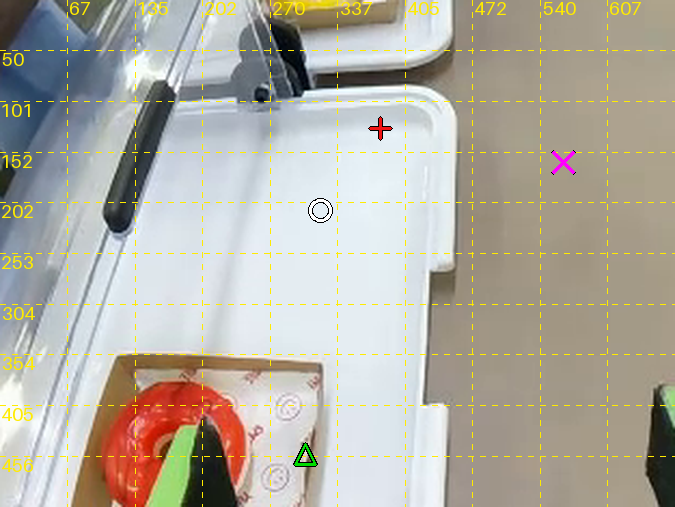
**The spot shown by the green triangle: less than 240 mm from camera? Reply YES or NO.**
NO.

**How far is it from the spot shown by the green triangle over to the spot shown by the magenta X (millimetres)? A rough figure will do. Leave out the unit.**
318

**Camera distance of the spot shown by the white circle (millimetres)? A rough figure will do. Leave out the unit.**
569

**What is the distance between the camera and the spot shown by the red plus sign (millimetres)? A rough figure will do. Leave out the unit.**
625

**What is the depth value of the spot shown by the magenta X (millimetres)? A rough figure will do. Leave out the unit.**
606

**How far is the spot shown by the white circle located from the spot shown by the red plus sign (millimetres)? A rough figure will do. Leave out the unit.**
101

